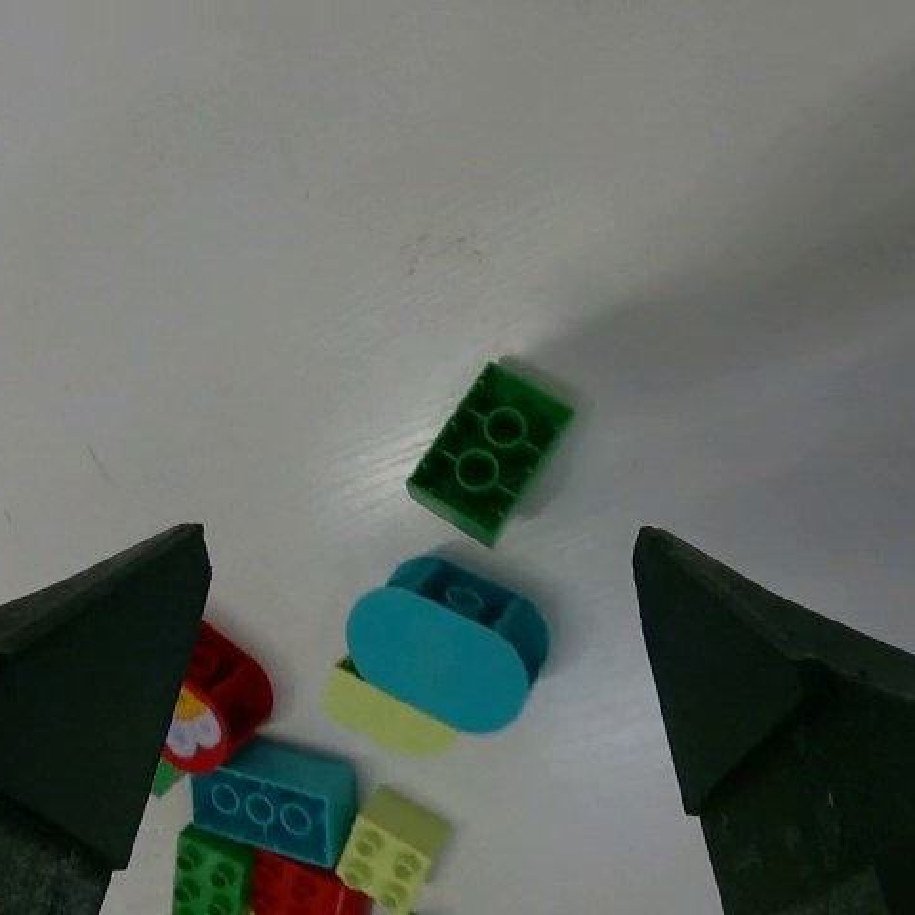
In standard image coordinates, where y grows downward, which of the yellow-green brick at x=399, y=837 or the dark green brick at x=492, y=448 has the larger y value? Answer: The yellow-green brick.
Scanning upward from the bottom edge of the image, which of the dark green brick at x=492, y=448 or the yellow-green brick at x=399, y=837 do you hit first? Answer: The yellow-green brick.
